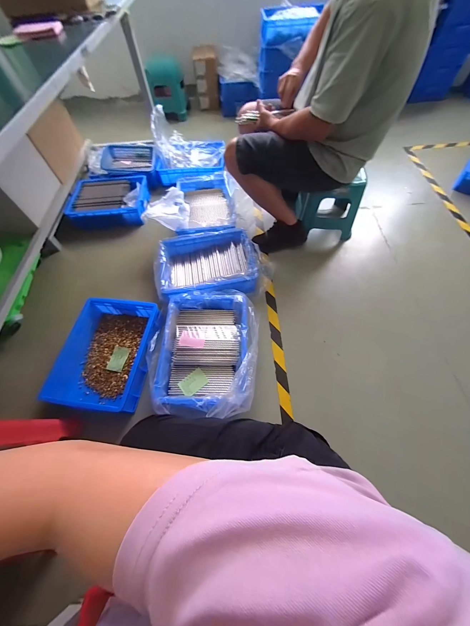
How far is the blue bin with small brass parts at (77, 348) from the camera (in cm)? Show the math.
Opposite edges: (116, 299), (87, 411)
Actual span: about 44.2 cm
Span in pixels = sqrt((116 - 87)^2 + (411 - 299)^2) = 116 px
Focal length: about 230 px
Depth = focal length * actual span / span in pixels = 230 * 44.2 / 116 = 87.6 cm
